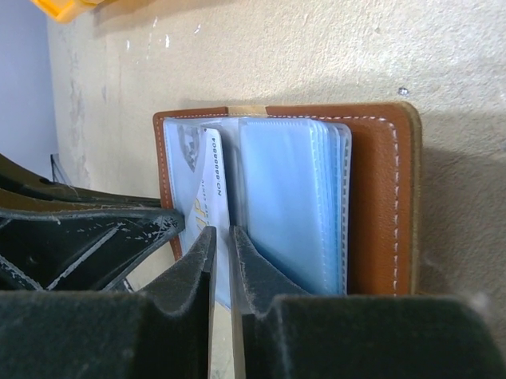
- Approaching the white credit card @ (191, 140) to sweep it apart from the wallet @ (377, 219): come at it from the right or left, in camera terms?
- right
- If this photo is mirrored horizontally, which side of the wallet @ (377, 219) will the white credit card @ (191, 140) be on, left or right?
- right
- For someone facing the lens head-on, which arm, left or right, would have to reach across their body to touch the card holder @ (384, 124)?
- right
